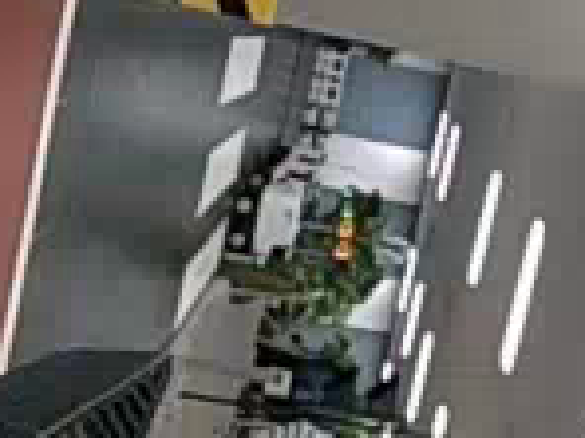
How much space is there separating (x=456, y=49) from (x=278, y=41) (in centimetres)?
432.3

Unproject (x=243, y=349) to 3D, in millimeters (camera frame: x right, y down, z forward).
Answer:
(-328, 976, 6891)

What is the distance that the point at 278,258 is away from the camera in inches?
263.41

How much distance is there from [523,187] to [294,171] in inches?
67.32

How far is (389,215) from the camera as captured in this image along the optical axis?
6601mm

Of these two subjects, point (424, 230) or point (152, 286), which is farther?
point (424, 230)

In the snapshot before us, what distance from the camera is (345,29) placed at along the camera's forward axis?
2156 millimetres

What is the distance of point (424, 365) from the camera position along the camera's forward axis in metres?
6.554

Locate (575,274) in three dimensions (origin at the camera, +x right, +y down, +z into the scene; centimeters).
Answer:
(174.1, 35.9, 514.8)

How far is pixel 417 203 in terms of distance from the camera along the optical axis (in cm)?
658.9

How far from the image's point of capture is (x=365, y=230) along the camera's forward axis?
661.4 cm

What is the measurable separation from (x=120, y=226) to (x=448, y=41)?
7.978 feet

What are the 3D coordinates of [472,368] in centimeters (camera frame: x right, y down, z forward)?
(133.1, 111.1, 633.4)

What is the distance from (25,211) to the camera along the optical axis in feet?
10.238

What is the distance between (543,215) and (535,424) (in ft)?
4.922

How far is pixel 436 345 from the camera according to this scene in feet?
21.207

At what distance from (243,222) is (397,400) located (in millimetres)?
1861

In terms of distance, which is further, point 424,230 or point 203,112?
point 424,230

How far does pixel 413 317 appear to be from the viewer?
653.6 cm

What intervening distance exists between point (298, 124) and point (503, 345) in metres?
2.221
